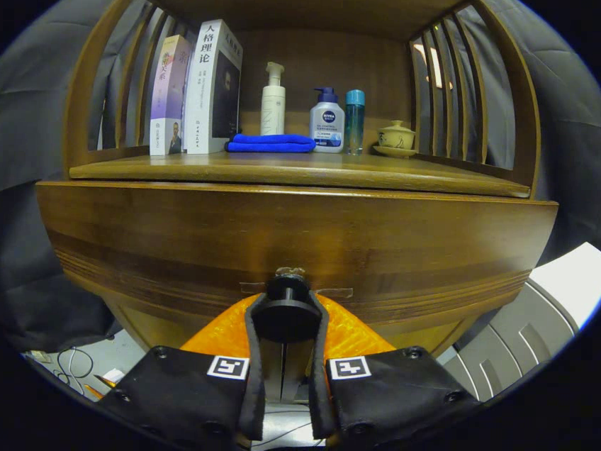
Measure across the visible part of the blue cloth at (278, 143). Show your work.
Real size ~ 13.1 cm
Endpoints: (227, 143), (315, 143)
Size in the image = 315 - 227 = 88 px
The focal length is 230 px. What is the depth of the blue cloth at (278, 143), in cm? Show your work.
Depth = focal length * real size / size in the image = 230 * 13.1 / 88 = 34.2 cm
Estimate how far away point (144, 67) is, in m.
0.25
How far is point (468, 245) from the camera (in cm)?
13.6
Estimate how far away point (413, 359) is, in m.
0.06
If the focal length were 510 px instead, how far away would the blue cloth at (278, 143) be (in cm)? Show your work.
Depth = focal length * real size / size in the image = 510 * 13.1 / 88 = 75.9 cm
